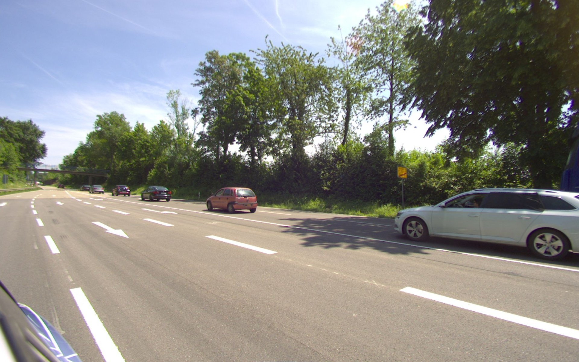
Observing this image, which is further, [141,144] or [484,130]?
[141,144]

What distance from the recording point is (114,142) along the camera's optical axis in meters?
79.1

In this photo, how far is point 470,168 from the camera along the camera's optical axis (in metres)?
20.3

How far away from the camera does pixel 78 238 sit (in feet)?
28.2

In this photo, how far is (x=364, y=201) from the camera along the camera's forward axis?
22982mm

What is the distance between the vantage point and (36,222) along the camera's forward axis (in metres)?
12.3

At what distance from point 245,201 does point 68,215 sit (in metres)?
9.42

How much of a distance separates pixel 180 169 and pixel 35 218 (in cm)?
3577

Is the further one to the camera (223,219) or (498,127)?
(498,127)

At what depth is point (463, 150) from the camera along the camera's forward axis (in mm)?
17741

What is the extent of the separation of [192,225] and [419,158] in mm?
18429

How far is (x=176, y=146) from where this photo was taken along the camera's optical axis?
54.6 metres

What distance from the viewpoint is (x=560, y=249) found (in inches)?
242

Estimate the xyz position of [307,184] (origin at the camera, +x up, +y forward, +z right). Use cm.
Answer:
(-44, 2787, 211)

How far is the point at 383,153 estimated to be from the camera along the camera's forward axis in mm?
23539

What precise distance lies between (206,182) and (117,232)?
106 feet

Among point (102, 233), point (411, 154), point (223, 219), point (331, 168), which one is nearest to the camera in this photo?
point (102, 233)

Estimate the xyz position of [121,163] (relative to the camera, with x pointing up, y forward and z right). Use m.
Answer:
(3.94, 75.66, -41.08)

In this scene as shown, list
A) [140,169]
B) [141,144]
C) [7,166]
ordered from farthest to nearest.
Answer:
[7,166] > [140,169] > [141,144]

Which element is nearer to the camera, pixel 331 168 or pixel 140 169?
pixel 331 168

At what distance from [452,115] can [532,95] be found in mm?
3511

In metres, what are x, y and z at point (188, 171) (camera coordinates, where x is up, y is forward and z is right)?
(1.38, 49.20, -15.82)

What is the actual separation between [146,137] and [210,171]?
31.0 metres
